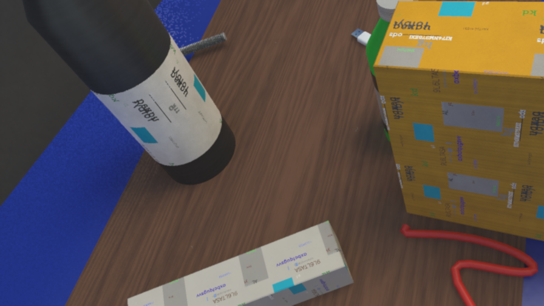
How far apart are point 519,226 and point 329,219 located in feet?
0.528

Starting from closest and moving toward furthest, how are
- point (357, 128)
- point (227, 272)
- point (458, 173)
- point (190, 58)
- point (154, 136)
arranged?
point (458, 173) → point (227, 272) → point (154, 136) → point (357, 128) → point (190, 58)

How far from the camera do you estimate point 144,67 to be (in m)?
0.417

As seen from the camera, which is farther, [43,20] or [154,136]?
[154,136]

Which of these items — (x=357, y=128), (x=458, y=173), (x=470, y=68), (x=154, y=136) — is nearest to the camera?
(x=470, y=68)

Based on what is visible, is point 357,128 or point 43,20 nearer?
point 43,20

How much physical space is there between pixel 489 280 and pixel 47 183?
520 mm

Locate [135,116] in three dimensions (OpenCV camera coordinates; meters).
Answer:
(-0.125, -0.033, 0.451)

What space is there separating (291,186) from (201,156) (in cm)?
9.8

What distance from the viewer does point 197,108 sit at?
0.482 m

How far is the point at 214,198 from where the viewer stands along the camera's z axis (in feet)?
1.728

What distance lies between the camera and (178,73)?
45.0cm

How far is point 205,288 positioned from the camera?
16.76 inches

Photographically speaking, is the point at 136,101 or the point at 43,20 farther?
the point at 136,101

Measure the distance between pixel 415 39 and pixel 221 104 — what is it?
339 mm

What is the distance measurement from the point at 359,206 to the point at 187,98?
19.1 cm

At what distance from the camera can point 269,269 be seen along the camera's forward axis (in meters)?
0.417

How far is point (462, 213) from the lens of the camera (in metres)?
0.408

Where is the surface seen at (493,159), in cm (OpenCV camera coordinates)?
(14.8, 0.5, 33.1)

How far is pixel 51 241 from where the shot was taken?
571mm

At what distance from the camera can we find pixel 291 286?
402 mm

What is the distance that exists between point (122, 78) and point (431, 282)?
1.005 feet

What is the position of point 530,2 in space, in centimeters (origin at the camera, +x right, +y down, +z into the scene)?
(15.0, -8.7, 28.6)
